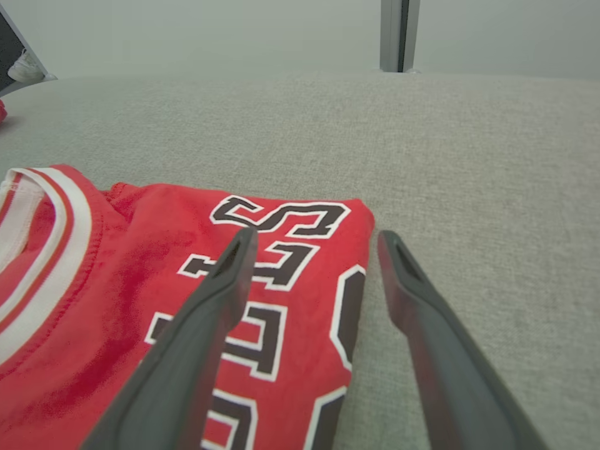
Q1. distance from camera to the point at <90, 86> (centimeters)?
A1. 42.1

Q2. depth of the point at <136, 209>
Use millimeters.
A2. 163

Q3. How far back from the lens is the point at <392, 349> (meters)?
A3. 0.127

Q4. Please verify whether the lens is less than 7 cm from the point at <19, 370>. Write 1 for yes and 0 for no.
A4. 0

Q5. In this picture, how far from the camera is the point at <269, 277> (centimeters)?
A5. 12.9

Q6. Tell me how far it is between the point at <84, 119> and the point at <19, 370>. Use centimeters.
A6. 28.9

